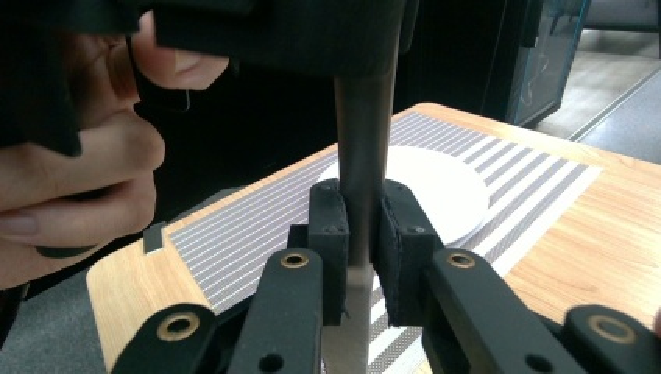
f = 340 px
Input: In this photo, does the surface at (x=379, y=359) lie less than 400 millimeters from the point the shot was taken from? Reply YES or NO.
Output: YES.
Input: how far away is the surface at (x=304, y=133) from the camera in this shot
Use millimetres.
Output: 1378
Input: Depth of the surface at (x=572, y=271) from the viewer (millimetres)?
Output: 302
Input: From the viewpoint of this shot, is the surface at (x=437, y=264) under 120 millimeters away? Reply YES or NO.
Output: YES.
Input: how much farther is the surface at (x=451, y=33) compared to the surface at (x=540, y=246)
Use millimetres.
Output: 1022
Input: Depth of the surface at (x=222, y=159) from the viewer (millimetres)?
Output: 1201
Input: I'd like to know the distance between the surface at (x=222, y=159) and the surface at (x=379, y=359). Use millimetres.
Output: 1057
